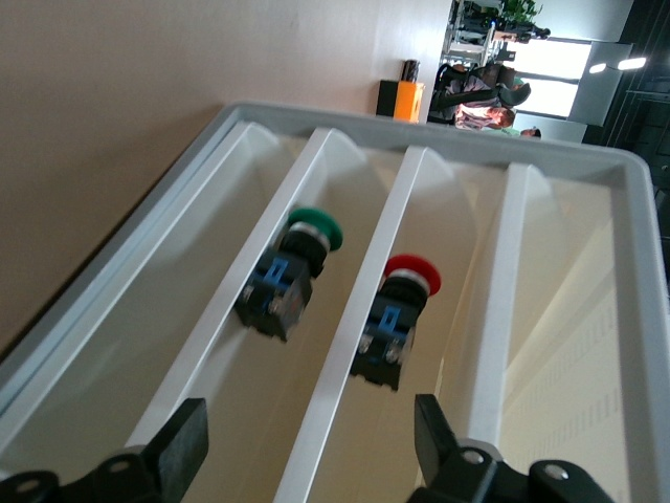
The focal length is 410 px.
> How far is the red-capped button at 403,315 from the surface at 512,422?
186 millimetres
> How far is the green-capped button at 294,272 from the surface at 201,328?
57 millimetres
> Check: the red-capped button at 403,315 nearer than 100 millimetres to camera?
No
